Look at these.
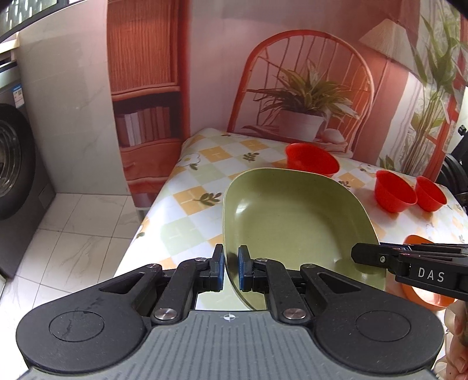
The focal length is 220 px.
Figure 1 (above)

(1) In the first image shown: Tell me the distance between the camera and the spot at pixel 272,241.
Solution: approximately 7.2 inches
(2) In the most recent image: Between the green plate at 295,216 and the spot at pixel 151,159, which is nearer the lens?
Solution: the green plate at 295,216
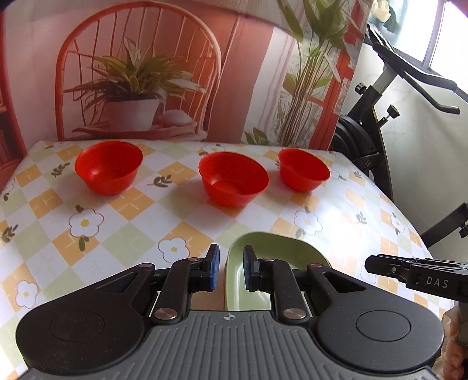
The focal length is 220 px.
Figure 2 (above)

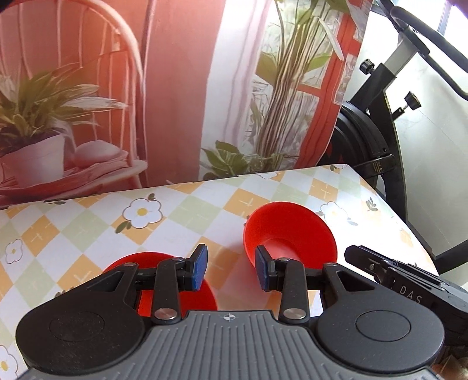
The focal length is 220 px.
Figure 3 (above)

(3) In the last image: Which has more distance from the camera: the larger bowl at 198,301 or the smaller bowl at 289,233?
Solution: the smaller bowl
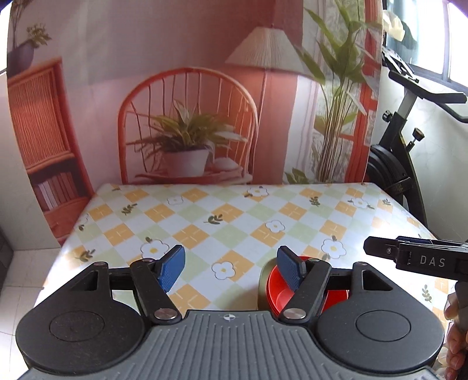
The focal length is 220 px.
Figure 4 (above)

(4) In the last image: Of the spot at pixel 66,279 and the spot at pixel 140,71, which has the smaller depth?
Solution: the spot at pixel 66,279
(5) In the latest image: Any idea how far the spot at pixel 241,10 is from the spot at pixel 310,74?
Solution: approximately 11.3 inches
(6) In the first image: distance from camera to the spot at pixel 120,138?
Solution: approximately 22.0 inches
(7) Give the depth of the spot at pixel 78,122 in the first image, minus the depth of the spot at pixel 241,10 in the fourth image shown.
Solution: 15.2 inches
